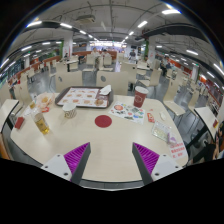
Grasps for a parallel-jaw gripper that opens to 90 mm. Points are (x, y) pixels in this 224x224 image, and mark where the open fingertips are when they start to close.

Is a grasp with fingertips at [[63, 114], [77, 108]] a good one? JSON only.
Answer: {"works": true}

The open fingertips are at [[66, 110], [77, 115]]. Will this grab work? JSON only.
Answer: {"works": false, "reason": "finger_hits_object"}

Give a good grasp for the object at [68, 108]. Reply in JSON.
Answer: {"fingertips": [[63, 113], [77, 108]]}

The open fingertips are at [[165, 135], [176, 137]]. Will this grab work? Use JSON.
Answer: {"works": true}

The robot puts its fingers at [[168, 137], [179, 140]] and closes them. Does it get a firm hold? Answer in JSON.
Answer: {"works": false, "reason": "finger_hits_object"}

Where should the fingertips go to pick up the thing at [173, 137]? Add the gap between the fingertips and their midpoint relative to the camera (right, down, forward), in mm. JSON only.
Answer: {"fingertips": [[165, 139], [177, 143]], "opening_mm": 84, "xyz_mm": [315, 160, 364]}

